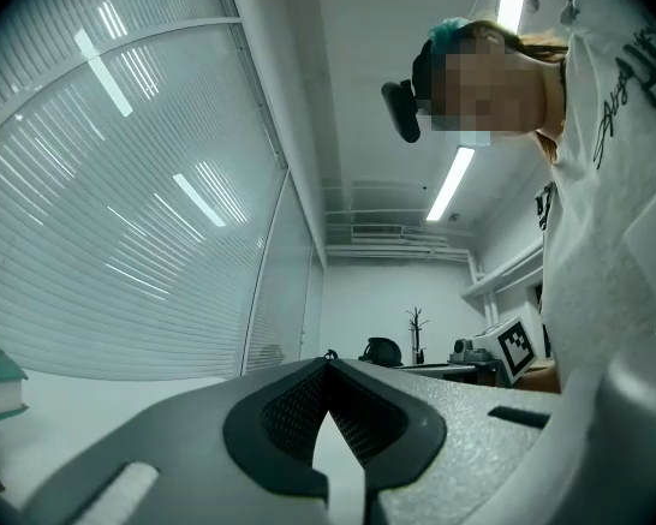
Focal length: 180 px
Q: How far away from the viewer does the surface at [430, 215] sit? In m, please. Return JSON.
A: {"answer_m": 2.532}
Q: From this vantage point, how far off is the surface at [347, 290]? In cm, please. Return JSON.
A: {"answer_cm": 357.3}
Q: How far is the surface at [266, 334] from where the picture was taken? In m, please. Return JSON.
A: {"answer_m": 1.101}
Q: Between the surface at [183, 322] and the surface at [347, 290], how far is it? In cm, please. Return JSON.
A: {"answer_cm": 321.3}
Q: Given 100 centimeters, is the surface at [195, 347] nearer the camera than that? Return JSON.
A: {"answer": true}
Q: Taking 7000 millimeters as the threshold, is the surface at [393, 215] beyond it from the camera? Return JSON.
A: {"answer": false}
